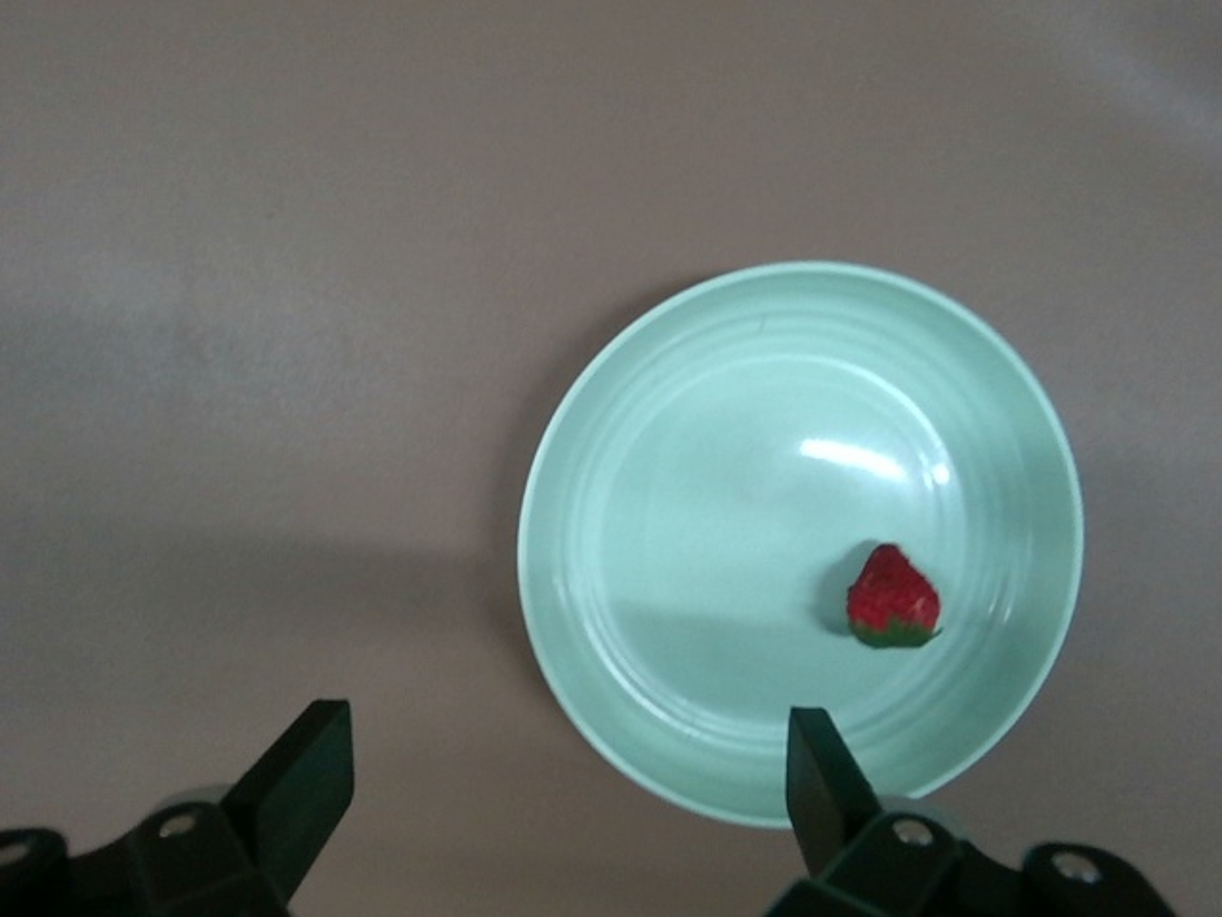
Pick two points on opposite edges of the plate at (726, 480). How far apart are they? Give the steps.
Physical size ≈ 19.6 cm
Opposite edges: (522, 603), (1077, 478)
Size in pixels = √((1077 - 522)² + (603 - 478)²) = 569 px
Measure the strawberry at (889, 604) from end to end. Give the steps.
Physical size ≈ 3.1 cm
Opposite edges: (860, 575), (927, 642)
Size in pixels = √((927 - 860)² + (642 - 575)²) = 95 px
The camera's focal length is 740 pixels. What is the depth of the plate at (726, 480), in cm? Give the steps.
Depth = focal length × physical size / size in pixels = 740 × 19.6 / 569 = 25.5 cm
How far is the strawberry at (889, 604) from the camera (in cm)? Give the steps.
Depth = focal length × physical size / size in pixels = 740 × 3.1 / 95 = 24.1 cm
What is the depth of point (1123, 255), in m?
0.278
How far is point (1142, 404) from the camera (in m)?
0.283
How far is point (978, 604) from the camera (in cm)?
27.7
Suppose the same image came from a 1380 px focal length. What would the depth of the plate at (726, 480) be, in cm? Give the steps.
Depth = focal length × physical size / size in pixels = 1380 × 19.6 / 569 = 47.5 cm
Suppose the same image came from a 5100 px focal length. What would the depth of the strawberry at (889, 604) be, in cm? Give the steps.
Depth = focal length × physical size / size in pixels = 5100 × 3.1 / 95 = 166.4 cm
